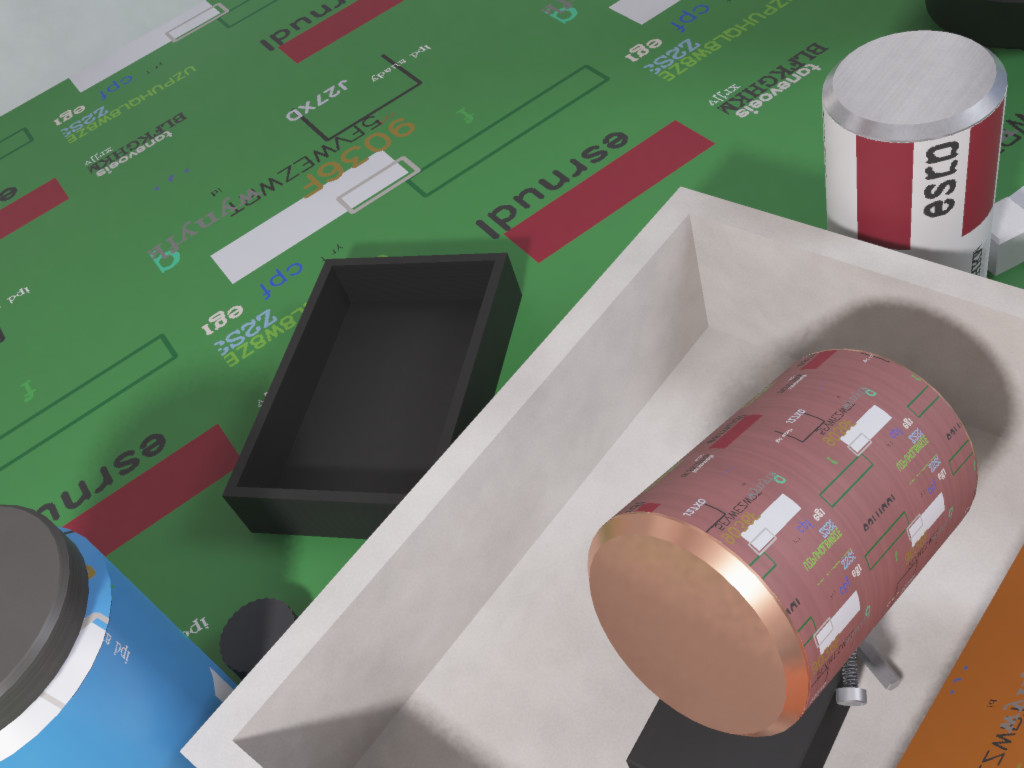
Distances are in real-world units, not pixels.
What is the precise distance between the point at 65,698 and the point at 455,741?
0.15m

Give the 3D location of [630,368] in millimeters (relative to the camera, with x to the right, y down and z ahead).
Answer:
(51, -7, 467)

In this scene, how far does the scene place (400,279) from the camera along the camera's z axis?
56.3 centimetres

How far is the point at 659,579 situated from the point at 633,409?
19.5 centimetres

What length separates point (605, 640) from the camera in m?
0.42

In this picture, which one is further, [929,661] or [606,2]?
[606,2]

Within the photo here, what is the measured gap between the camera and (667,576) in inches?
11.42

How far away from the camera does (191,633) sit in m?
0.48

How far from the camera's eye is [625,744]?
1.287 feet

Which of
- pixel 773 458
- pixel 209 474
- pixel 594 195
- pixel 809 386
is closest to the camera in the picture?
pixel 773 458

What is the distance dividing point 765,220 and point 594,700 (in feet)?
0.67

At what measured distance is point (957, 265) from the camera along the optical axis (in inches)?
17.25

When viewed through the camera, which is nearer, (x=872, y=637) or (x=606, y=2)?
(x=872, y=637)

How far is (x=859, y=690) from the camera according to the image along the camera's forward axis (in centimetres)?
34.2

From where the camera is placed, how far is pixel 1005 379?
0.41 metres

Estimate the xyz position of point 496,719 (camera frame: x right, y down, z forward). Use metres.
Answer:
(-0.006, 0.128, 0.411)

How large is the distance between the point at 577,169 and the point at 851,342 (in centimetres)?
22.2

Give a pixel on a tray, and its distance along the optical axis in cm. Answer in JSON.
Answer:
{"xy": [373, 390], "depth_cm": 53.9}
